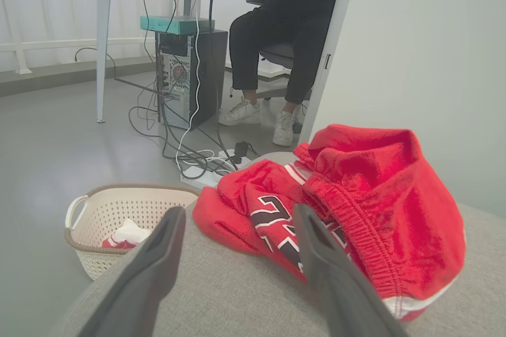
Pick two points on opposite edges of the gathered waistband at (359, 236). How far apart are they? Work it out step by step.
True span ≈ 9.6 cm
Edges: (316, 174), (401, 295)
Span in pixels = √((401 - 316)² + (295 - 174)²) = 148 px
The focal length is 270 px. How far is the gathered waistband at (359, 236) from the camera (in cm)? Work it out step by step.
Depth = focal length × true span / span in pixels = 270 × 9.6 / 148 = 17.5 cm
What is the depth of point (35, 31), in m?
1.290
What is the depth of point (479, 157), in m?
0.594
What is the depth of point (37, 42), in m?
1.309
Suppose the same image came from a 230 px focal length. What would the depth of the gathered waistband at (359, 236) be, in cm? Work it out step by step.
Depth = focal length × true span / span in pixels = 230 × 9.6 / 148 = 14.9 cm
